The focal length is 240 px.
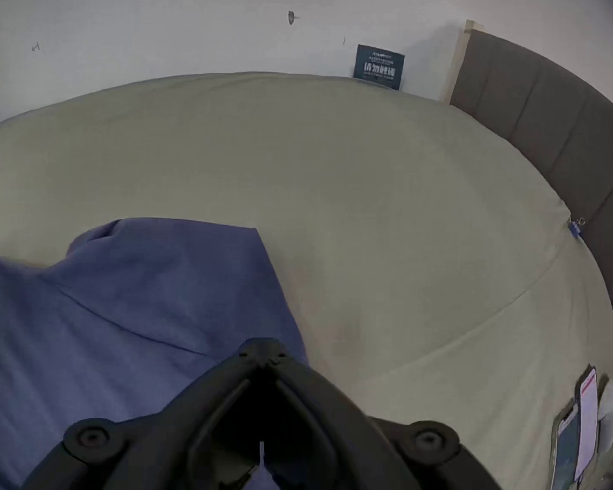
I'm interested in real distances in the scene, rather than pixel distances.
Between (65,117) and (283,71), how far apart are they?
2.229ft

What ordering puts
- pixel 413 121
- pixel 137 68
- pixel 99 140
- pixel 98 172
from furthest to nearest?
pixel 137 68 > pixel 413 121 > pixel 99 140 > pixel 98 172

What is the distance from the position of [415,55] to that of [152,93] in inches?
33.38

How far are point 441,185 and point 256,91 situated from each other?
0.42 metres

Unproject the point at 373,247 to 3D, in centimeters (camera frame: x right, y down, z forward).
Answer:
(6.0, 0.2, 21.6)

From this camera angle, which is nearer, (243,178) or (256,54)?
(243,178)

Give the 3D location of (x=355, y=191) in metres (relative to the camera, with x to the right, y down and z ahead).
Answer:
(0.055, -0.058, 0.262)

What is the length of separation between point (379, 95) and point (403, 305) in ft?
1.90

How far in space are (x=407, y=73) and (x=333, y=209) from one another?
0.80 m

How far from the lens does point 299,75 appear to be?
1.974ft

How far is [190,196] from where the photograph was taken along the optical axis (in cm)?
22.3

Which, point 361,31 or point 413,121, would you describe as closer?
point 413,121

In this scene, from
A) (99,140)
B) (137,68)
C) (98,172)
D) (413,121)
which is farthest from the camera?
(137,68)

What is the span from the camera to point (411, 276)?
0.20 metres

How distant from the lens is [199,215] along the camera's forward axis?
0.686 feet

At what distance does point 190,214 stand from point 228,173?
0.07 meters

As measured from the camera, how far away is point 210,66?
59.6cm

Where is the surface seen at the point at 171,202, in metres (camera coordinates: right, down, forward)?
(-0.133, -0.043, 0.214)

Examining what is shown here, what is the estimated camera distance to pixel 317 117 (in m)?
0.39

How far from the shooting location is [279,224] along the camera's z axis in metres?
0.22

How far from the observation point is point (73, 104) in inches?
17.02

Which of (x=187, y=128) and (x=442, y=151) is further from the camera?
(x=442, y=151)

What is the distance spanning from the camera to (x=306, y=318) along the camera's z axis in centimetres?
16.7
